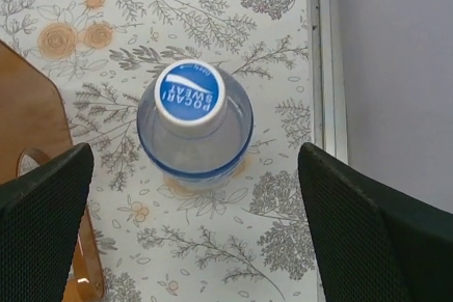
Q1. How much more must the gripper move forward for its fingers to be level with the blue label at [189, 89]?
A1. 1.1 in from the fingertips.

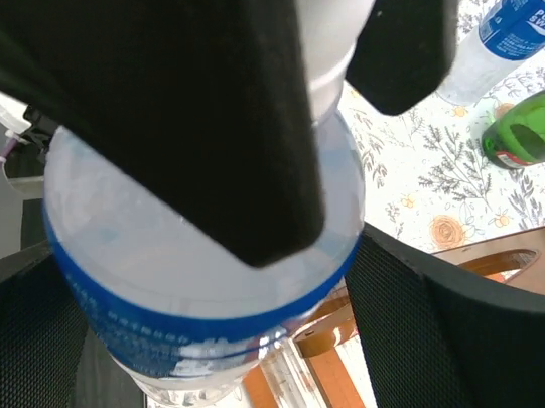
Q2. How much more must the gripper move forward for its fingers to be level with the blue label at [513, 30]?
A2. 10.4 in from the fingertips.

